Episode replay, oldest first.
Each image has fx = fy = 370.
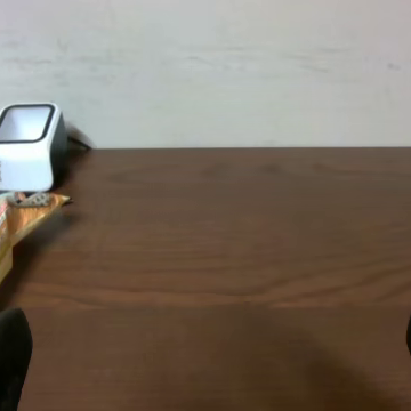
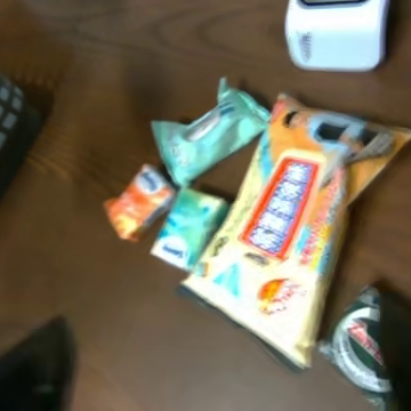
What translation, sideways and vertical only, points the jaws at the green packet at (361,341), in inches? 4.2 inches to the right and 5.1 inches down
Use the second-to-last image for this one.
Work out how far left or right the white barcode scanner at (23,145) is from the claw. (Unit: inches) 9.4 inches to the left
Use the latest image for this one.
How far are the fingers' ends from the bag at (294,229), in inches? 8.2 inches
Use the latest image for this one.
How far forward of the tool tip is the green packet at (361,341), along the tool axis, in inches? 5.1 inches
